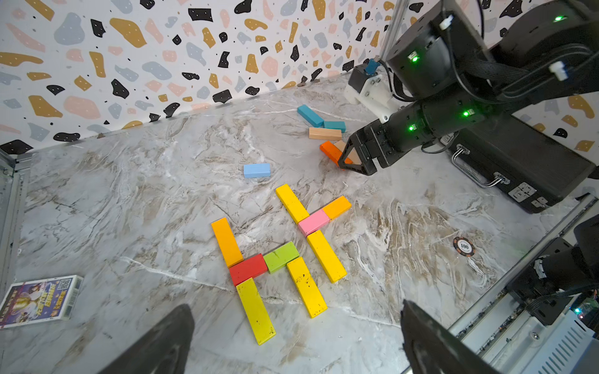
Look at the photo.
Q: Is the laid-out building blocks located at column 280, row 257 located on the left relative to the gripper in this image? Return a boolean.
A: true
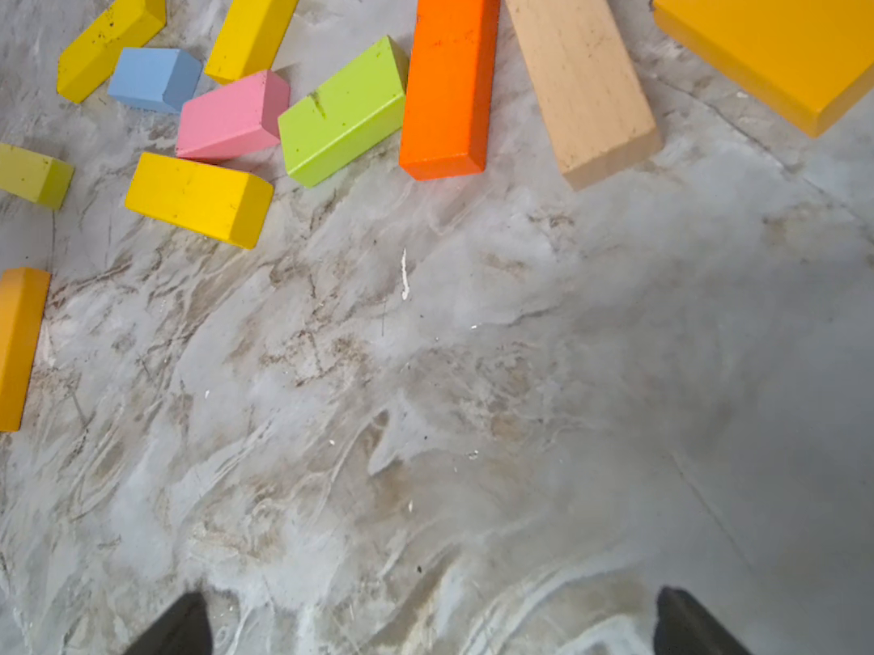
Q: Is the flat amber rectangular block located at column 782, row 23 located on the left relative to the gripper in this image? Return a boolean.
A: false
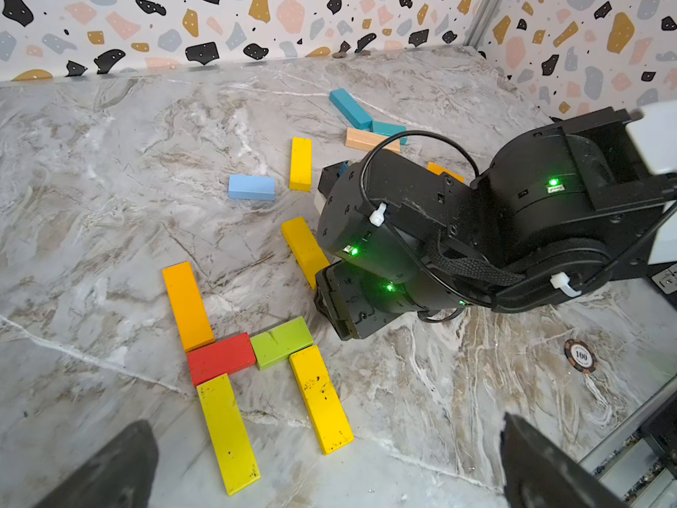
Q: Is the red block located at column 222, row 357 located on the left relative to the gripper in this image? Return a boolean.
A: true
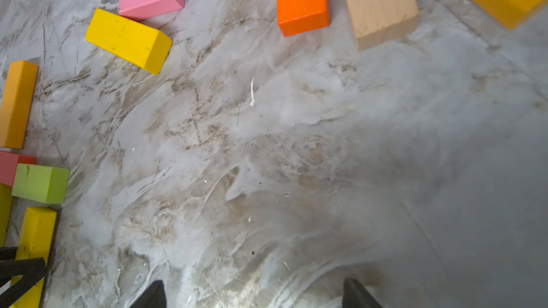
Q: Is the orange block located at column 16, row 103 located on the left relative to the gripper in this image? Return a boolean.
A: true
